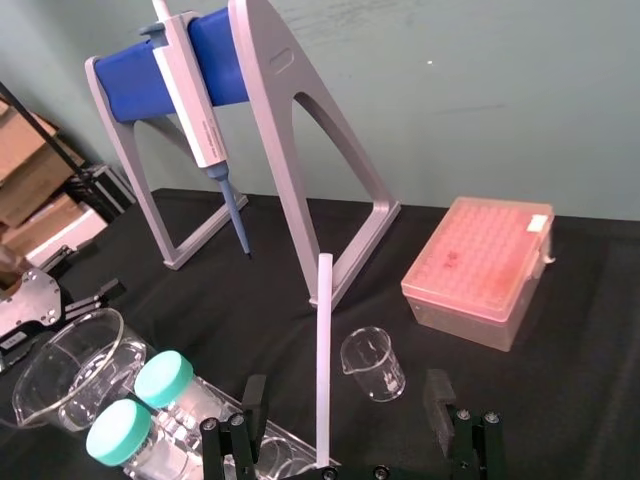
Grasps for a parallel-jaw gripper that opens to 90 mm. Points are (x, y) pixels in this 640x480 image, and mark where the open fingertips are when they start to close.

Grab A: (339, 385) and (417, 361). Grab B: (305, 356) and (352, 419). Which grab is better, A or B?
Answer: A

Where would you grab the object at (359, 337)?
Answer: [[340, 389], [410, 349]]

